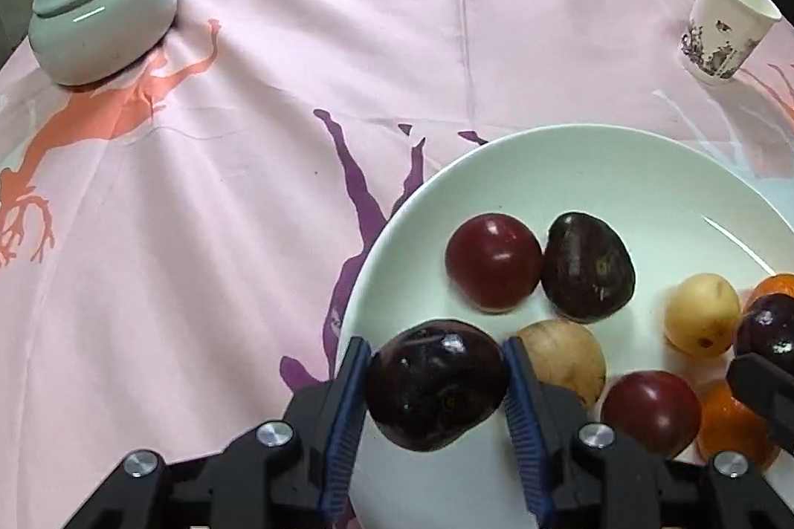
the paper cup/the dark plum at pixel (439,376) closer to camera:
The dark plum.
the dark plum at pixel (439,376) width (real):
3.6 centimetres.
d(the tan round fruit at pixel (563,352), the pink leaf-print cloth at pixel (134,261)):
20.9 centimetres.
